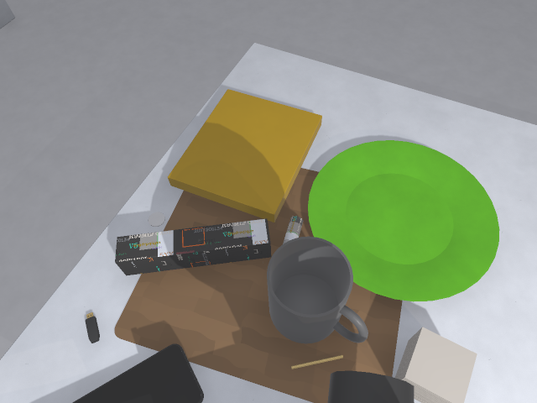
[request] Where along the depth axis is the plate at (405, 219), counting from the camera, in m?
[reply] 0.581
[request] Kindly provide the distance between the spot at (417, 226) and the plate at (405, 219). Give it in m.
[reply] 0.018
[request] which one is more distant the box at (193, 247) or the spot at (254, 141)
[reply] spot at (254, 141)
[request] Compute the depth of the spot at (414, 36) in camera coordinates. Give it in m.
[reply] 1.851
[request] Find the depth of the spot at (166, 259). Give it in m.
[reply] 0.523
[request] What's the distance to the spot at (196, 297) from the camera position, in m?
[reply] 0.531
